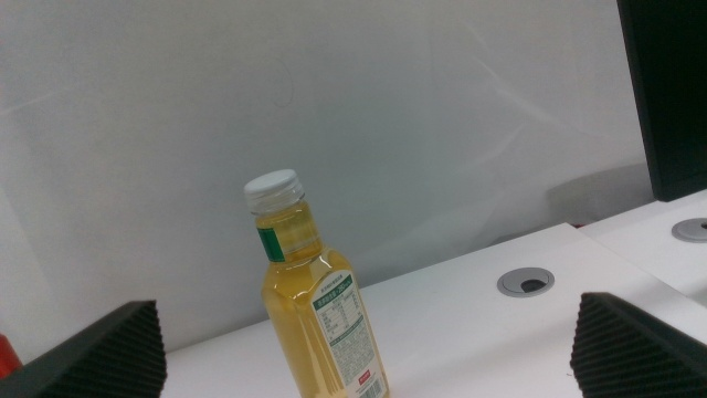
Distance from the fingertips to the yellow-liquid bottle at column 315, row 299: 230 millimeters.
